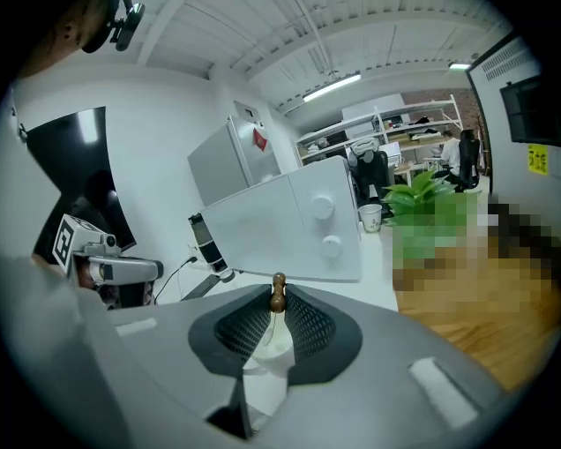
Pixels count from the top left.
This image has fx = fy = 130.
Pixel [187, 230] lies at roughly 929 mm from the camera.
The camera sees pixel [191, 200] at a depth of 977 mm.
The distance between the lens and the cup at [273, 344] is 192 mm.
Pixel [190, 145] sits 959 mm from the camera.
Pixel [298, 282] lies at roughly 324 mm from the camera.
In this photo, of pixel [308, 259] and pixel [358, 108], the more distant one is pixel [358, 108].
